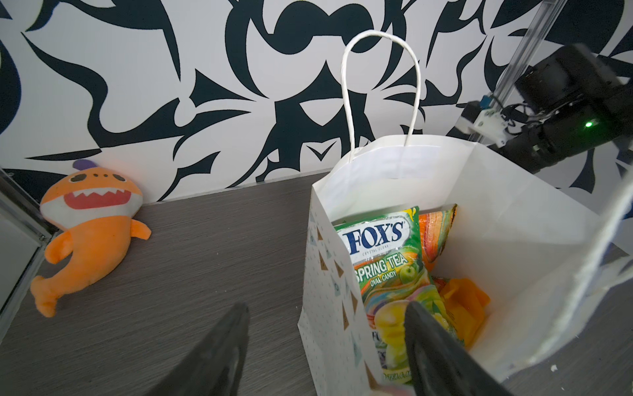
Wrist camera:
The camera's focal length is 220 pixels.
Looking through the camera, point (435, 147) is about 0.245 meters away.
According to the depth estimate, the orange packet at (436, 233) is 0.265 meters from the camera.
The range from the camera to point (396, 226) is 0.238 meters.
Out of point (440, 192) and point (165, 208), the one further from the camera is point (165, 208).
